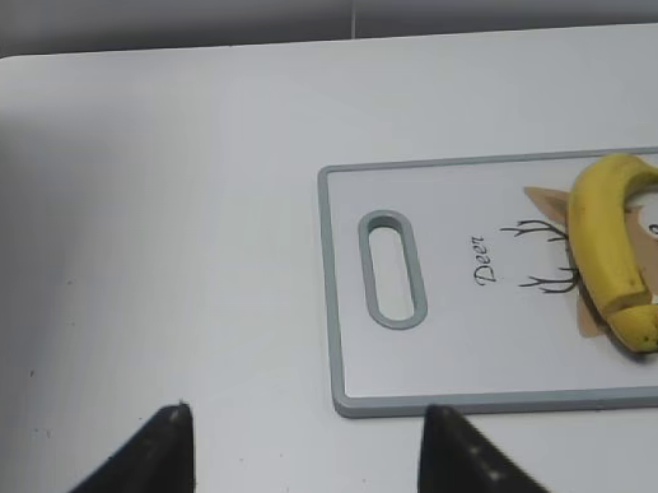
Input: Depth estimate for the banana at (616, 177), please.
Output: 44.3 cm.
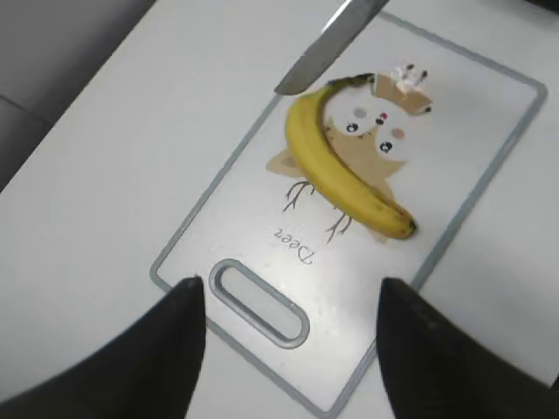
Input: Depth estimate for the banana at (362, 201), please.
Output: 37.7 cm.
